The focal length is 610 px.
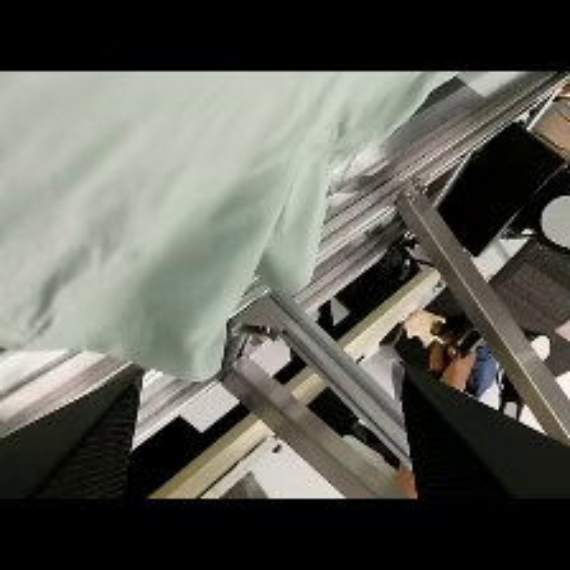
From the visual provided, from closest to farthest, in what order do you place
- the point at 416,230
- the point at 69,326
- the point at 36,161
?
the point at 36,161 < the point at 69,326 < the point at 416,230

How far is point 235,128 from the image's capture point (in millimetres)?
292

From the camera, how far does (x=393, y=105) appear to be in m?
0.37

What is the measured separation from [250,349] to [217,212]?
193mm

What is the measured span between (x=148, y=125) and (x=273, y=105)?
7.8 cm

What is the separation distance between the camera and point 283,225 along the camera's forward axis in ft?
1.21

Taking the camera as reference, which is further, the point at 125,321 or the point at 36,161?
the point at 125,321

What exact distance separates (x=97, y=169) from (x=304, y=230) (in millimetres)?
158

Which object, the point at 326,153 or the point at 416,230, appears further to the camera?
the point at 416,230

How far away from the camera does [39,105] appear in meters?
0.20

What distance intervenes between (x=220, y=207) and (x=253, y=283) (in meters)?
0.12

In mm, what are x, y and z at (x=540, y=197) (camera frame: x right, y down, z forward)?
(280, -100, 623)

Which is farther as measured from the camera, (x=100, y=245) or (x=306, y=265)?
(x=306, y=265)

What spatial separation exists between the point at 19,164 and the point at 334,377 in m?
0.28

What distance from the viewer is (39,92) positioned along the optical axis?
0.659ft

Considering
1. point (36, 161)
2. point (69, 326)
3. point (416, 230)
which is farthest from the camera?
point (416, 230)

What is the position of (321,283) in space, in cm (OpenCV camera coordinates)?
(5.4, -1.1, 58.9)

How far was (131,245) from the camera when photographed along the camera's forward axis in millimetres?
297

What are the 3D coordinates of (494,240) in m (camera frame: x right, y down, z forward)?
(0.249, -0.059, 0.663)

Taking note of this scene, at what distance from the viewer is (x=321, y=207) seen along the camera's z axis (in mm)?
376

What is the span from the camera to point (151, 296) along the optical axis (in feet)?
1.06

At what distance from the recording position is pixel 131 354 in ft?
1.07

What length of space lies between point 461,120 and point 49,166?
18.83 inches
